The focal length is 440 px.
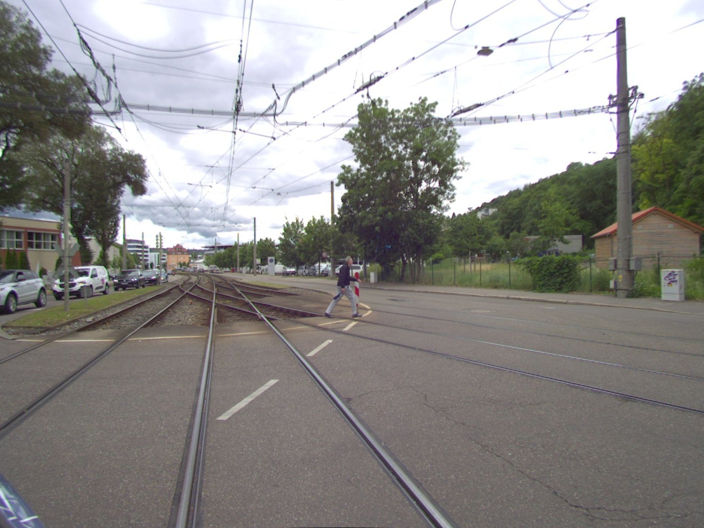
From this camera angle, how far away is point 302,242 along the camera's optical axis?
2351 inches

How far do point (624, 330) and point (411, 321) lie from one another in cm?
455

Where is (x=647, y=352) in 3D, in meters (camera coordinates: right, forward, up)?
(4.64, 7.04, -1.35)

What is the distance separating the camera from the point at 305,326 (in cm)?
1054

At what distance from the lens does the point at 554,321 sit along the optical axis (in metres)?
10.8

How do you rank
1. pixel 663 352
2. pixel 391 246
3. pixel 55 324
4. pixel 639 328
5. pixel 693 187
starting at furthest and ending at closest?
pixel 693 187, pixel 391 246, pixel 55 324, pixel 639 328, pixel 663 352

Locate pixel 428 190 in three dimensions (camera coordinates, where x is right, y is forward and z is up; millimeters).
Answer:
(6147, 35533, 5737)

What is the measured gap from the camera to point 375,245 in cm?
3924

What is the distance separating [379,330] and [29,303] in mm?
15366

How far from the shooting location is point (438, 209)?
33256 mm

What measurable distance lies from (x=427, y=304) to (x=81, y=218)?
3832 centimetres

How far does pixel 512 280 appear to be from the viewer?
2528 cm

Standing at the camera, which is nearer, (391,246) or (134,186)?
(391,246)

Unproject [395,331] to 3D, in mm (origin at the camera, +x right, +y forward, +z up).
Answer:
(960, 9656, -1426)

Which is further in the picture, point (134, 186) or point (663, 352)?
point (134, 186)

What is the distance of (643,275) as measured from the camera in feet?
61.2

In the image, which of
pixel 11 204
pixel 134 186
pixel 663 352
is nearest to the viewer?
pixel 663 352

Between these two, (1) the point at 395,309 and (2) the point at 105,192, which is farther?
(2) the point at 105,192

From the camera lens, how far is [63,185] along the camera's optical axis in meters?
41.1

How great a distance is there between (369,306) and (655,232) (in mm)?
28250

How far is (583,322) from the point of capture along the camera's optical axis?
10.2 m

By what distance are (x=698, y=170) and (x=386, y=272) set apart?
37832 millimetres

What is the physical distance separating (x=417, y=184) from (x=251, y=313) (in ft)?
66.9
